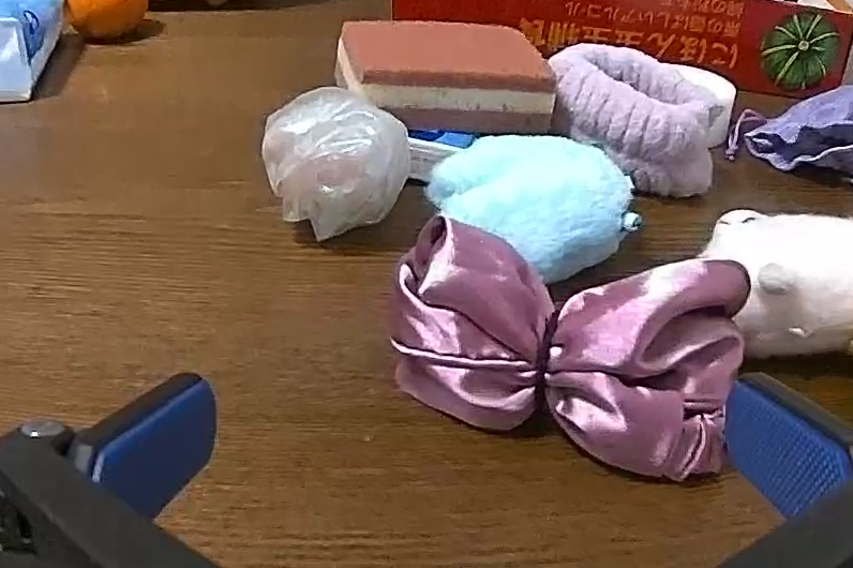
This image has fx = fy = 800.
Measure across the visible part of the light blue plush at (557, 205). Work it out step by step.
Real span ≈ 7.9 cm
Edges: (467, 146), (619, 245)
Span in the image = √((619 - 467)² + (245 - 146)²) = 181 px
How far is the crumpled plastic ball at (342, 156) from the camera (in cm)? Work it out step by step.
Real span ≈ 6.1 cm
Edges: (268, 181), (408, 135)
Span in the image = √((408 - 268)² + (181 - 135)²) = 147 px
Depth = focal length × real span / span in the image = 800 × 6.1 / 147 = 33.2 cm
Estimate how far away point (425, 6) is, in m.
0.53
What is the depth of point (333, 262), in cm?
32.6
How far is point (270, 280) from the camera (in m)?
0.31
